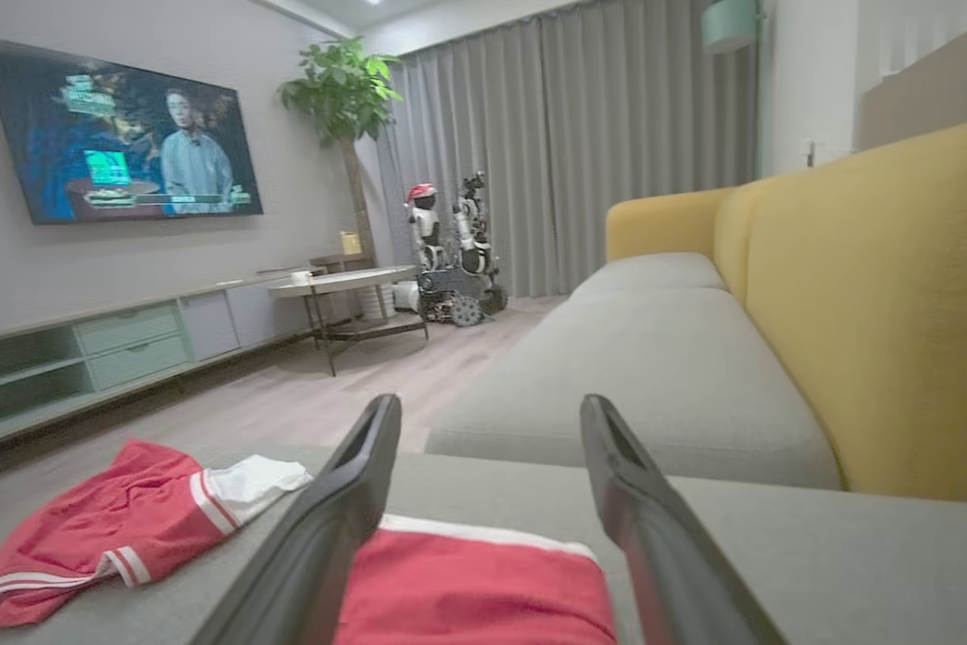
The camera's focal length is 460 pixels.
<question>Give your best guess for how wide the wall screen is. Report lengths in metres. Answer in JSON.</question>
<answer>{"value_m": 0.73}</answer>
<question>Need to know the nearer one: the potted plant or the low cabinet. Answer in JSON.</question>
<answer>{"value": "low cabinet"}</answer>
<question>How long is the wall screen, measured along its longest visible side? Report lengths in metres. Answer in JSON.</question>
<answer>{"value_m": 1.17}</answer>
<question>What's the depth to the wall screen? Report lengths in metres. Answer in JSON.</question>
<answer>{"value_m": 2.09}</answer>
<question>What's the straight distance from the wall screen over to the potted plant? Report lengths in metres. Answer in JSON.</question>
<answer>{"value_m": 1.49}</answer>
